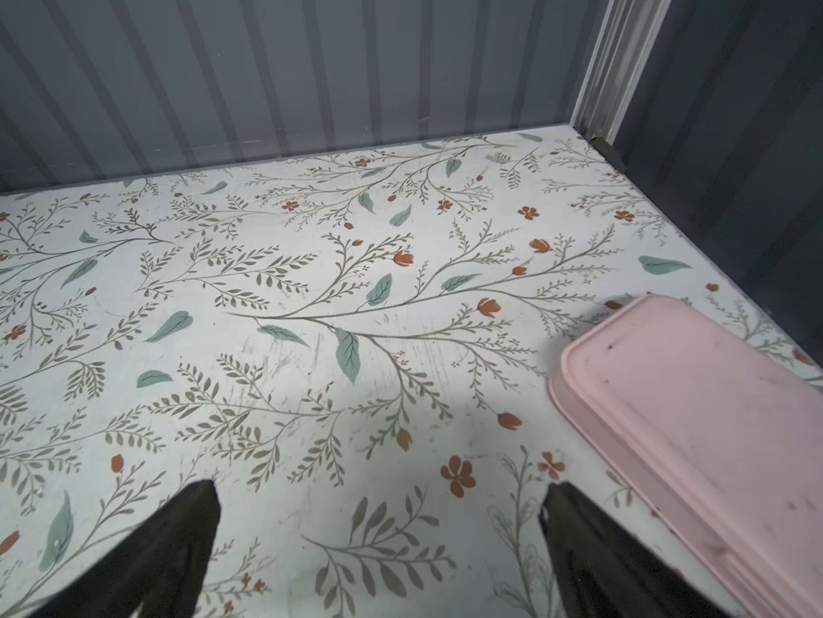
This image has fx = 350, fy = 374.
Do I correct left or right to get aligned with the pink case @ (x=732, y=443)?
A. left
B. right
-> B. right
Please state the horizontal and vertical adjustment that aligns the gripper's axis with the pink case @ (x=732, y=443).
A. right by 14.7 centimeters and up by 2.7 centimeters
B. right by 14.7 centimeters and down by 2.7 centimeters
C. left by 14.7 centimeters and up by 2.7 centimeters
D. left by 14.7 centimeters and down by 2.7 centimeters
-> B. right by 14.7 centimeters and down by 2.7 centimeters
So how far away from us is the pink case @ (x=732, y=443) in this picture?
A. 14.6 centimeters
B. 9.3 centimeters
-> A. 14.6 centimeters
